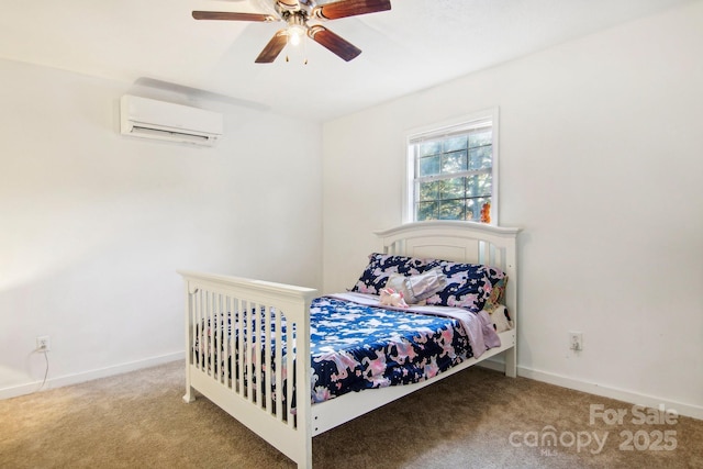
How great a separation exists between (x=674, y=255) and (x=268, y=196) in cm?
334

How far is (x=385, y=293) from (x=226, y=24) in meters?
2.05

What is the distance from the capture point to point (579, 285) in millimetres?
2670

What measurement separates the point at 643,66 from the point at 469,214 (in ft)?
4.91

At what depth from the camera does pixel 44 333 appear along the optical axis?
112 inches

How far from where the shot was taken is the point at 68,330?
2.94 meters

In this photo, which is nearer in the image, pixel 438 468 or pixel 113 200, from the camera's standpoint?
pixel 438 468

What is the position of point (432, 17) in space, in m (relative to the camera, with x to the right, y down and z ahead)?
(0.47, -1.27, 2.30)

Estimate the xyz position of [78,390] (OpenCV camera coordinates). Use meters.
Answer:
(-1.95, 1.11, 2.80)

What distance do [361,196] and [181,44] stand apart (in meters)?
2.16

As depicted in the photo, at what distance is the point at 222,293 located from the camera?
89.0 inches

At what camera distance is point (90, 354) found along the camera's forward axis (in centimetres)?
303

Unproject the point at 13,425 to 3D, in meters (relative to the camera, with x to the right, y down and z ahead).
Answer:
(-1.96, 1.11, 2.29)

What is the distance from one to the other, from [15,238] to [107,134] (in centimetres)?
99

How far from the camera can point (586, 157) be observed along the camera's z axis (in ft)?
8.65

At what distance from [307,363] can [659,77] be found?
2.62m

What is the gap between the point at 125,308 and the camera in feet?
10.5

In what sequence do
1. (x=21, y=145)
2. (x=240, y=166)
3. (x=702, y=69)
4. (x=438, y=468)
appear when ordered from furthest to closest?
(x=240, y=166)
(x=21, y=145)
(x=702, y=69)
(x=438, y=468)

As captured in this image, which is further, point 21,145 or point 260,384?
point 21,145

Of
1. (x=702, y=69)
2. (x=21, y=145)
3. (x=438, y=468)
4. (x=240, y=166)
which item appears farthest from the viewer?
(x=240, y=166)

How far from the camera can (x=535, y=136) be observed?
9.43 ft

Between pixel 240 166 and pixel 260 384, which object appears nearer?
pixel 260 384

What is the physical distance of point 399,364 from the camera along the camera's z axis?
204cm
